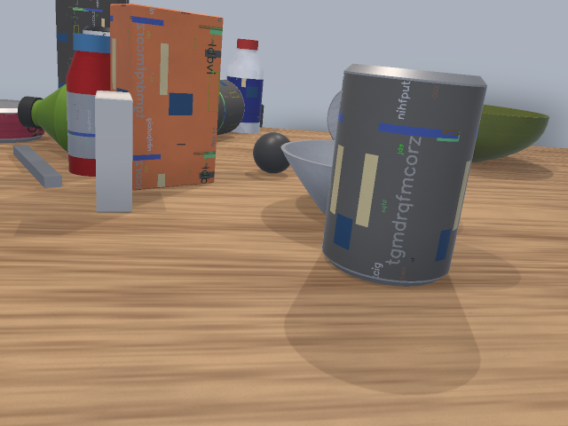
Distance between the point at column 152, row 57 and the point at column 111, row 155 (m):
0.092m
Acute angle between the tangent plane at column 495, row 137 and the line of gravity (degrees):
26°
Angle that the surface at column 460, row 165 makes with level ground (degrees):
90°
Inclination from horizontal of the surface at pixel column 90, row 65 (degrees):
70°
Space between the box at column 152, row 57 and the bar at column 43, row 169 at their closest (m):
0.041m
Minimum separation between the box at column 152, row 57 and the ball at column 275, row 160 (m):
0.056m
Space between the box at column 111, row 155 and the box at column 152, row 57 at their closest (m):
0.009m
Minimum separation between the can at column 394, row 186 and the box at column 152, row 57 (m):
0.156m
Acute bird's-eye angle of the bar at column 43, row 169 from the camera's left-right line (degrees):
54°
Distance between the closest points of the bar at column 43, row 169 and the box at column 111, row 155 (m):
0.032m
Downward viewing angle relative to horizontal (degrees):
17°
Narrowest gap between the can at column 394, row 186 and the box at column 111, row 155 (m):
0.133m
